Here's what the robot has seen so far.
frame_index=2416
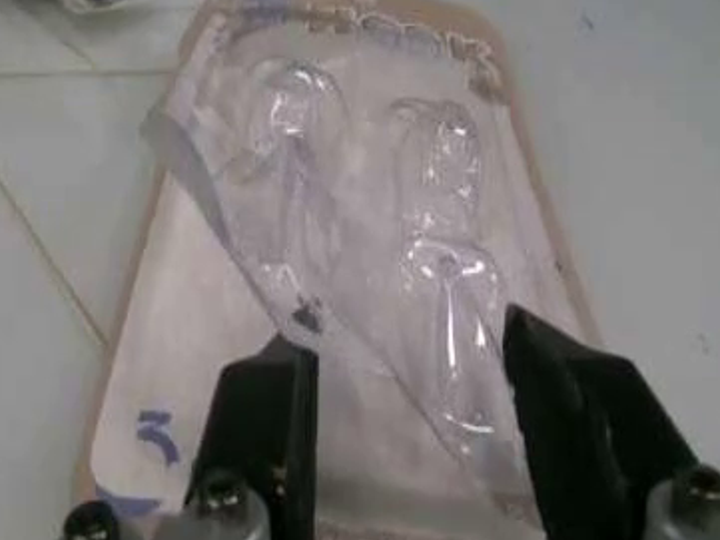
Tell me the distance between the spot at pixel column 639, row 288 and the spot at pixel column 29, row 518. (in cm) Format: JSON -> {"value_cm": 15.2}
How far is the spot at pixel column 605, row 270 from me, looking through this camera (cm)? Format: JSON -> {"value_cm": 17.8}
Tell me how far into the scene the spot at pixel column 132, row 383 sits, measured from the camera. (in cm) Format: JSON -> {"value_cm": 13.9}
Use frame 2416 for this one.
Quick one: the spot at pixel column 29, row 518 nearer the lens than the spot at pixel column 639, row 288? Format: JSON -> {"value": true}
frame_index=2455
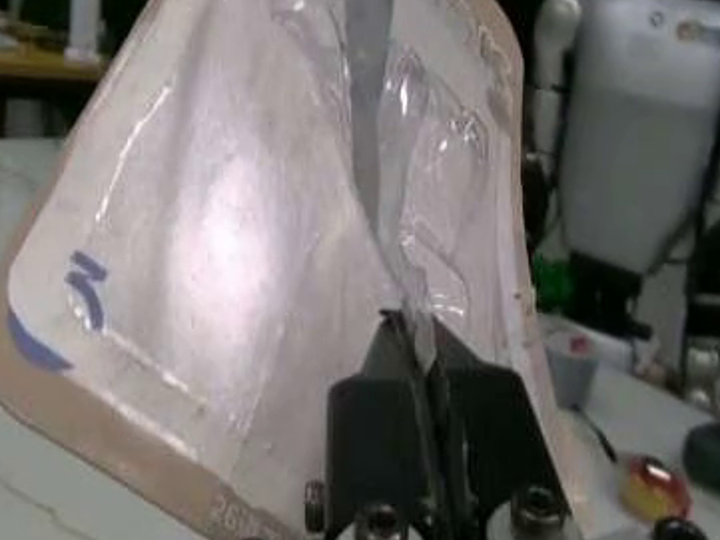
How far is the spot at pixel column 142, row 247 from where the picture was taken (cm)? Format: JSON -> {"value_cm": 16.7}
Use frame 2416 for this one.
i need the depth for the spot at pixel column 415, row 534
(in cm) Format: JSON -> {"value_cm": 13.3}
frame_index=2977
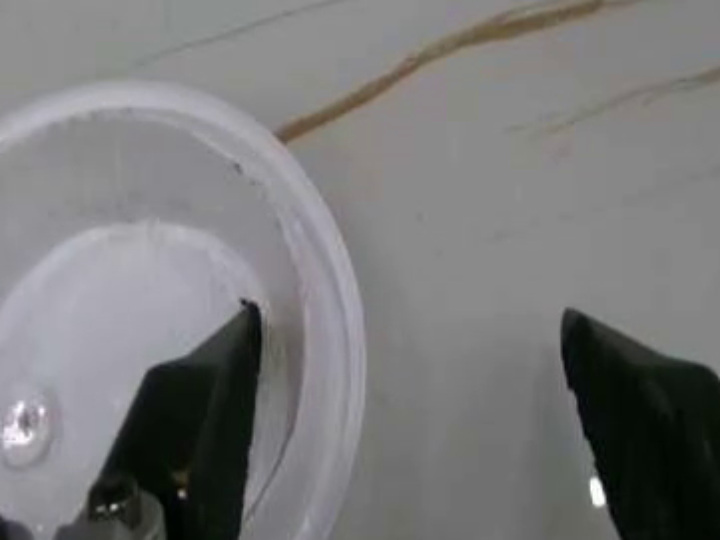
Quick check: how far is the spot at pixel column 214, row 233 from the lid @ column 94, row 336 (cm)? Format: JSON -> {"value_cm": 3.4}
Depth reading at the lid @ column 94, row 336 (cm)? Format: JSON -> {"value_cm": 15.3}
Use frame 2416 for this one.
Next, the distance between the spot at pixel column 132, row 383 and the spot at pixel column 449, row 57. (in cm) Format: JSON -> {"value_cm": 14.2}
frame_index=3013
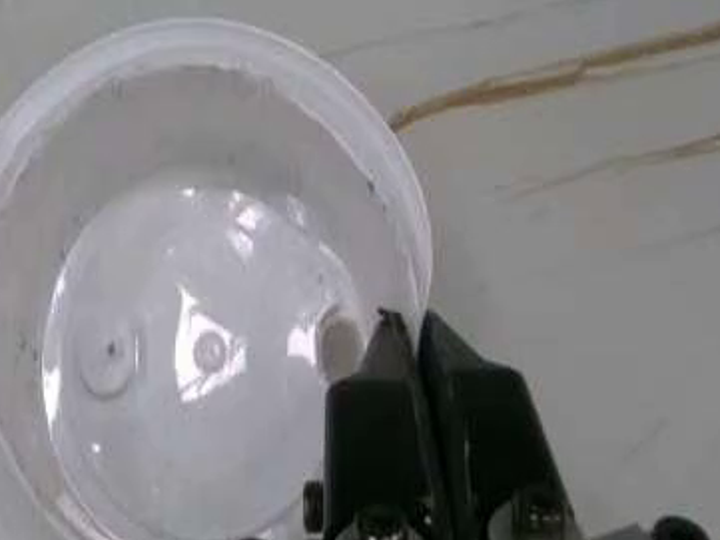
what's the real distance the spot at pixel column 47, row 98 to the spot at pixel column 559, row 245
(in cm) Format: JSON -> {"value_cm": 13.1}
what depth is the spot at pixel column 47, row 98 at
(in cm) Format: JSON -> {"value_cm": 16.3}
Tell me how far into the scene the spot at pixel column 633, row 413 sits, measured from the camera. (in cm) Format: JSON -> {"value_cm": 14.4}
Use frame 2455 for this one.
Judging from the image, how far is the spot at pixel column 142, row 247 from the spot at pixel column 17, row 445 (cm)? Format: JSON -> {"value_cm": 34.4}
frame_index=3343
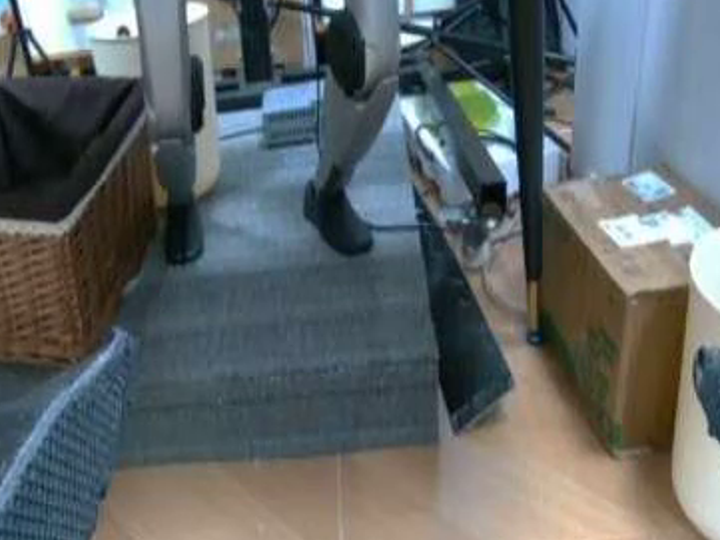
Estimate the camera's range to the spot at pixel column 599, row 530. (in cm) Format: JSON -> {"value_cm": 82.3}
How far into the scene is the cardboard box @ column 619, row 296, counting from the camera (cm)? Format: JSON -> {"value_cm": 85.9}
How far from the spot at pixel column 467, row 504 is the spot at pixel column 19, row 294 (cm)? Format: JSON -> {"value_cm": 69.4}
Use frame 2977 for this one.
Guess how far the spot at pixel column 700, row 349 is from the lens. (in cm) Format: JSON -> {"value_cm": 13.8}
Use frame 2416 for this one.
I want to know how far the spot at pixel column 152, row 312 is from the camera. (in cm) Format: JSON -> {"value_cm": 15.3}
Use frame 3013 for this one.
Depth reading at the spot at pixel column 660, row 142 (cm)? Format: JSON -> {"value_cm": 18.0}
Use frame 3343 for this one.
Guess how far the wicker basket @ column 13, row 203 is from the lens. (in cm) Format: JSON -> {"value_cm": 91.2}
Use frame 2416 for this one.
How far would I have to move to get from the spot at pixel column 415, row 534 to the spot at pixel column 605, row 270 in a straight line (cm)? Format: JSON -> {"value_cm": 8.2}
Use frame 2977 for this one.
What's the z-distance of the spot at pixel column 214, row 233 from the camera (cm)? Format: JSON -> {"value_cm": 16.1}
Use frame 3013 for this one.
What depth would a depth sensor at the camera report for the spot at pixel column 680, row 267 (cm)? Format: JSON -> {"value_cm": 16.1}
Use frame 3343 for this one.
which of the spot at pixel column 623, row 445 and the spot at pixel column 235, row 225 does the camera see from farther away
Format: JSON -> {"value": "spot at pixel column 235, row 225"}
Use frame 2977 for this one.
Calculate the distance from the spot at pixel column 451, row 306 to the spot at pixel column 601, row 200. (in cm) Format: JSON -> {"value_cm": 4.2}
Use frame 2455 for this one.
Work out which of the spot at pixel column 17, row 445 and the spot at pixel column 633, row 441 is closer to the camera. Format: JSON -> {"value": "spot at pixel column 17, row 445"}
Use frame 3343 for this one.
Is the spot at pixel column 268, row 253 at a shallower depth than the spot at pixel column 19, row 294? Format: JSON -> {"value": false}
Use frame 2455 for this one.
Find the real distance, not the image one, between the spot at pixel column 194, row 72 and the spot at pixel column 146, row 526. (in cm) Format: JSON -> {"value_cm": 28.7}
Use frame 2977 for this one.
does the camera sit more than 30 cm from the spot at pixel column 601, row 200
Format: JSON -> {"value": false}
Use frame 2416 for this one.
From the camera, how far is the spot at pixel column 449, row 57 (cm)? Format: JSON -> {"value_cm": 23.0}
